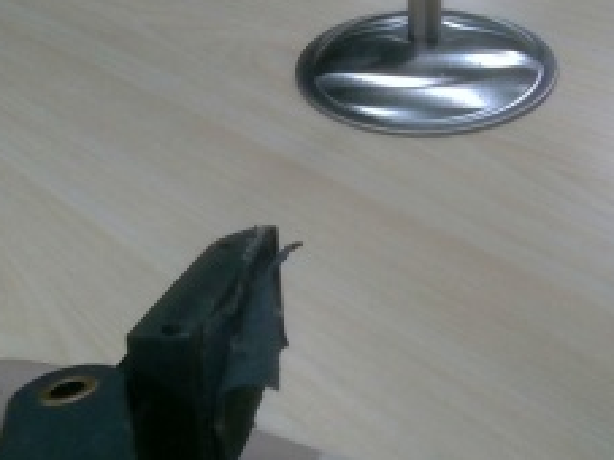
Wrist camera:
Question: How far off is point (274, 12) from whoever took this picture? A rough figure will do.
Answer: 41 cm.

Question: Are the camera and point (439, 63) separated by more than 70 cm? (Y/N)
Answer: N.

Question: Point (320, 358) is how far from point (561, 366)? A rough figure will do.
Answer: 8 cm.

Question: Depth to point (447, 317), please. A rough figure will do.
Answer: 21 cm.

